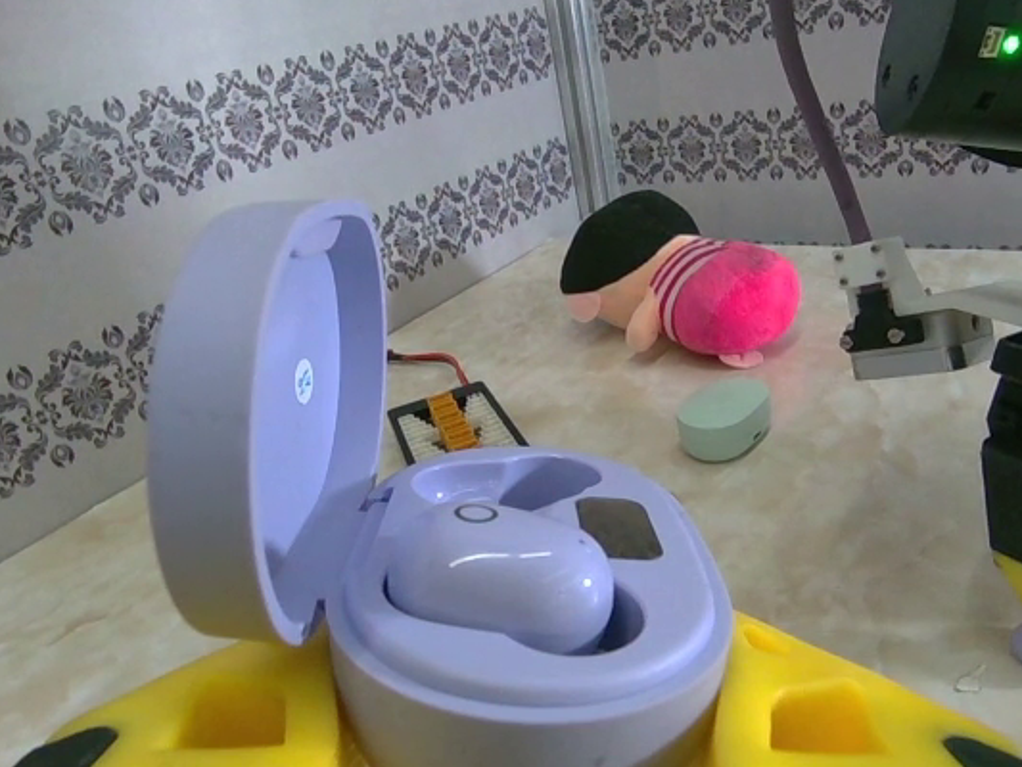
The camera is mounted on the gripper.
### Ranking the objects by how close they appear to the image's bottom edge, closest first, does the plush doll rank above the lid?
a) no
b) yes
a) no

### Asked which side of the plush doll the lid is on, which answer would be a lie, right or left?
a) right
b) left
a) right

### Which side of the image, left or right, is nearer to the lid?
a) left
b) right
a) left

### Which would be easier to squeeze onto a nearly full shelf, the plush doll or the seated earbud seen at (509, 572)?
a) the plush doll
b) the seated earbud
b) the seated earbud

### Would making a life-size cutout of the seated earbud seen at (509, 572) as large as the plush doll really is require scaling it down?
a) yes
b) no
b) no

